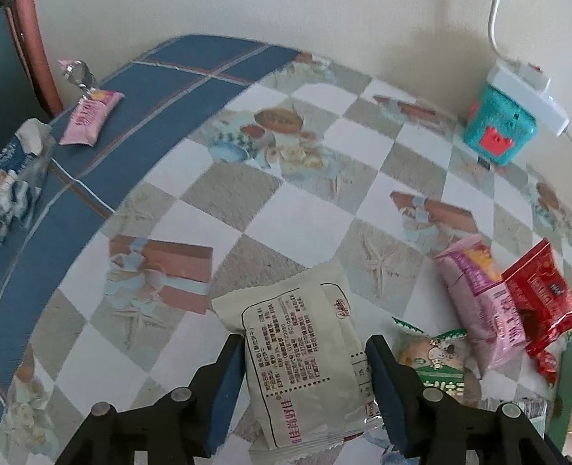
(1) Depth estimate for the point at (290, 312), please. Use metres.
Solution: Somewhere near 0.115 m.
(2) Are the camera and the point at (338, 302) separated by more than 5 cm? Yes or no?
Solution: yes
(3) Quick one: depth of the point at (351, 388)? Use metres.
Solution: It's 0.097 m away.
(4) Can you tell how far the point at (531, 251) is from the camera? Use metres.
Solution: 0.172 m.
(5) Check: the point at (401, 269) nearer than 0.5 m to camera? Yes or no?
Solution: yes
